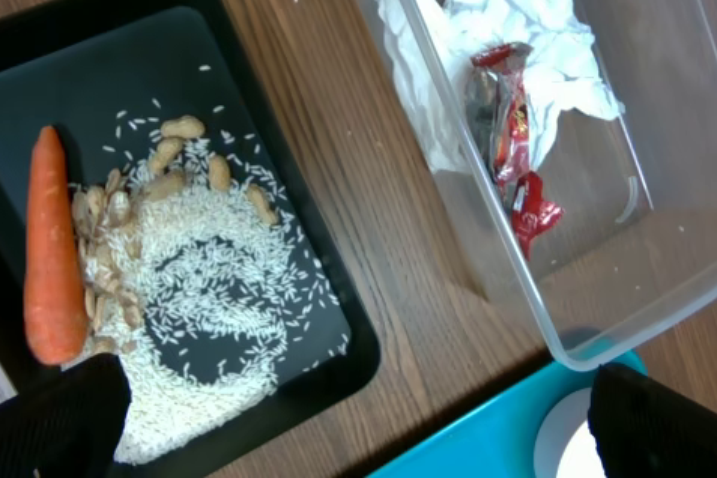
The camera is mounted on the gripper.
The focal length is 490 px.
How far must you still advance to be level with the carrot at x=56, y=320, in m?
roughly 0.143 m
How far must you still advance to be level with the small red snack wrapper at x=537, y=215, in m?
roughly 0.213 m
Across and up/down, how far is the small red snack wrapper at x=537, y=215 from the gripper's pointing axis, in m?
0.114 m to the right, 0.071 m down
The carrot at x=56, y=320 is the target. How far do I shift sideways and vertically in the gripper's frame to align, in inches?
6.7 in to the left, 4.0 in down
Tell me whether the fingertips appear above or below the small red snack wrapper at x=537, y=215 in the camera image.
below
